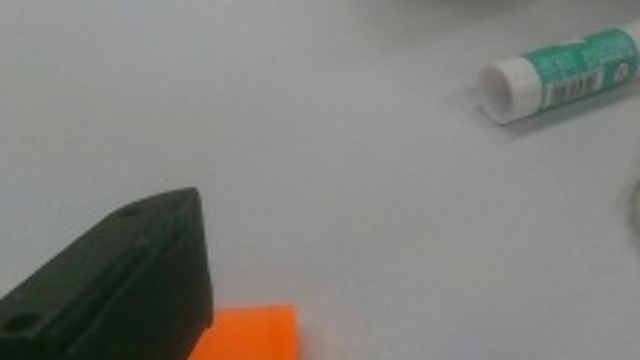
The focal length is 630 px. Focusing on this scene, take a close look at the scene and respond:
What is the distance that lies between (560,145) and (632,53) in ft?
0.192

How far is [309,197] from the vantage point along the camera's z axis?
0.740ft

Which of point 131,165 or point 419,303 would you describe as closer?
point 419,303

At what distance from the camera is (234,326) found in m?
0.171

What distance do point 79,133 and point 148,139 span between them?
2.6 centimetres

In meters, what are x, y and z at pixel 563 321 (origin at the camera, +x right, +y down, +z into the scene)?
(0.074, 0.043, 0.182)

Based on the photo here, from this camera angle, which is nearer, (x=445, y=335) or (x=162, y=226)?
(x=162, y=226)

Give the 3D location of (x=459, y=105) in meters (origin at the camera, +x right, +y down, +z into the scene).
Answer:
(0.061, -0.032, 0.265)

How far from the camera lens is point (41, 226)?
0.219m

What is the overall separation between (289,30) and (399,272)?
157 mm

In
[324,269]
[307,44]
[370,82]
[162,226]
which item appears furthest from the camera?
[307,44]

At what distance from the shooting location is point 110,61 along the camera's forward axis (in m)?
0.291

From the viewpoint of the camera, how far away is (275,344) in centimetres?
16.6

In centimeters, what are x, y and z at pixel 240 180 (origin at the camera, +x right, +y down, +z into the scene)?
(-2.7, 0.0, 23.3)

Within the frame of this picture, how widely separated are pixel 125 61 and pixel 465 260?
177 mm

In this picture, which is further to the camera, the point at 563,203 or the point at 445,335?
the point at 563,203

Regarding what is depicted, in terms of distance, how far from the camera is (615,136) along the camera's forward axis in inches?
9.75

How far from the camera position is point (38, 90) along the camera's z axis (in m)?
0.275

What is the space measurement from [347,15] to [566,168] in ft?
0.476

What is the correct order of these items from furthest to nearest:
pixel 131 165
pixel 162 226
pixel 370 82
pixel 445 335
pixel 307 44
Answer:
pixel 307 44
pixel 370 82
pixel 131 165
pixel 445 335
pixel 162 226

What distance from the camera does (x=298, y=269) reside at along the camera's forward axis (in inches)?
7.94

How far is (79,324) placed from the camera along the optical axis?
0.066 m

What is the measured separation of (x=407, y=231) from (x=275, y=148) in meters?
0.065
